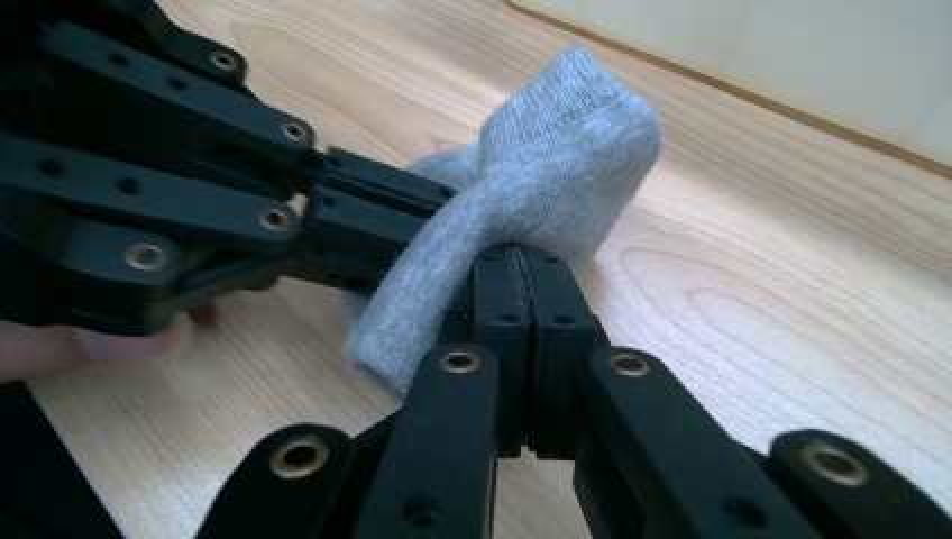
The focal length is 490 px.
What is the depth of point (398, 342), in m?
0.087
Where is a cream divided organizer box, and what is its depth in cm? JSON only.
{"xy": [845, 59], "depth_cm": 13.9}
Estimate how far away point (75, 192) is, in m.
0.077
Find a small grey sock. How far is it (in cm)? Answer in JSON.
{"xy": [546, 178], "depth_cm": 8.9}
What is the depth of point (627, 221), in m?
0.149
